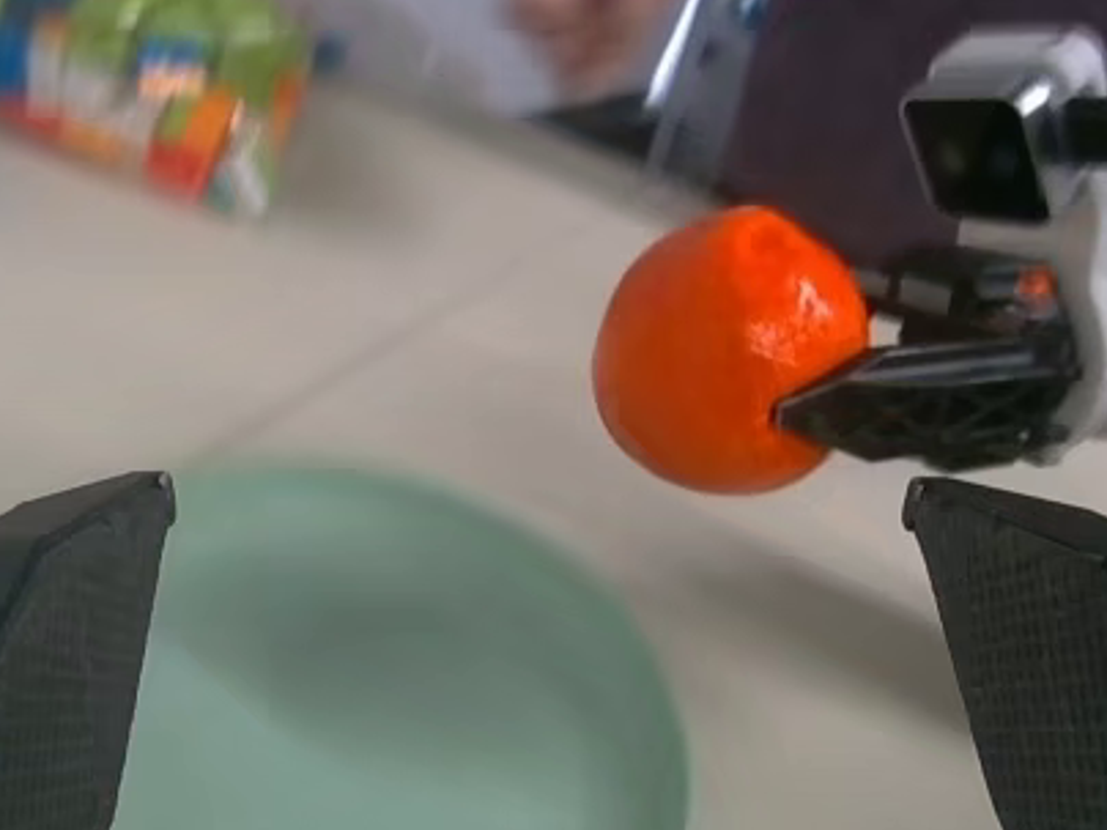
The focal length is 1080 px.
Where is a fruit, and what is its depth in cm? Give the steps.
Location: (732, 313)
Edges: (677, 484), (779, 215)
Span in the image = √((779 − 677)² + (484 − 215)²) = 288 px
Actual span ≈ 7.9 cm
Distance from the camera = focal length × actual span ÷ span in the image = 1080 × 7.9 ÷ 288 = 29.6 cm
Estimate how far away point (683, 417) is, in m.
0.292
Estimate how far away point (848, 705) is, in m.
0.371
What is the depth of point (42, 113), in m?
0.533
